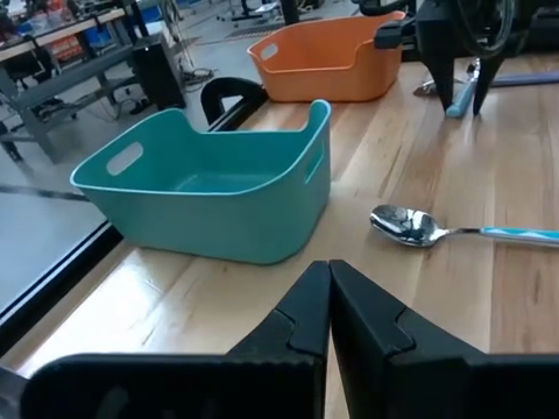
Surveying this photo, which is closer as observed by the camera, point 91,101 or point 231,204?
point 231,204

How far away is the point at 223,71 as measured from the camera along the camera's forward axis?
3.83 meters

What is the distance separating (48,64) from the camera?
3304 mm

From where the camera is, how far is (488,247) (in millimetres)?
251

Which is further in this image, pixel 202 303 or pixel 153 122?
pixel 153 122

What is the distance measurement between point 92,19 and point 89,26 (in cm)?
8.4

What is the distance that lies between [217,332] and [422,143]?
27.1 cm

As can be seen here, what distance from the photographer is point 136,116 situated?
3553mm

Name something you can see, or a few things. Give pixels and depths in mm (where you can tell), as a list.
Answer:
- handle (457, 104): 416 mm
- blue-handled spoon (504, 234): 249 mm
- teal bin (213, 191)

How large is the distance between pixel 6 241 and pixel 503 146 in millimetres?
2653

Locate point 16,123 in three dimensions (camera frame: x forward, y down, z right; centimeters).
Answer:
(342.7, -75.5, -231.8)

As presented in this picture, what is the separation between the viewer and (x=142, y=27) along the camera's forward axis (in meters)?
3.88

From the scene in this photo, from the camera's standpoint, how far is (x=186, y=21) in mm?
5392

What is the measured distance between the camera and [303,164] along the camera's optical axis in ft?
0.84

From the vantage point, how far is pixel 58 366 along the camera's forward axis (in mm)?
35

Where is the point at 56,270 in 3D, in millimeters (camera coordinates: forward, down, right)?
(323, 51, -187)

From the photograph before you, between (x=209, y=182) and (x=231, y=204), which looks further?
(x=209, y=182)

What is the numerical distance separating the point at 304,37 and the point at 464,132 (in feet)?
1.05
